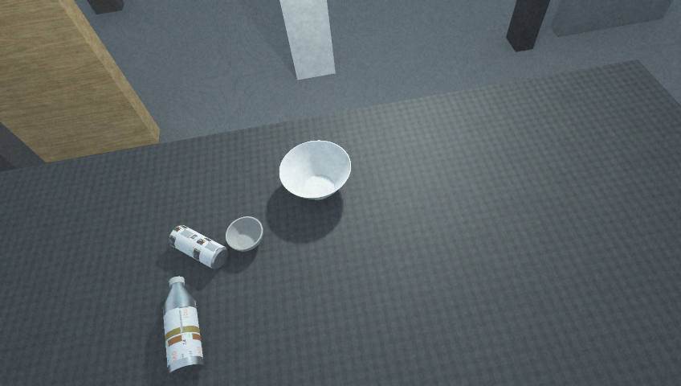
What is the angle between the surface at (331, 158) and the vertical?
31 deg

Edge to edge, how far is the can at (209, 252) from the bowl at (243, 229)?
0.9 centimeters

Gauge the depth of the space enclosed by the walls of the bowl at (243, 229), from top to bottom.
3.1 centimeters

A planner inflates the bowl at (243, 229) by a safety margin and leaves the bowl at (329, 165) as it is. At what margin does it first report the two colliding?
9.7 centimeters

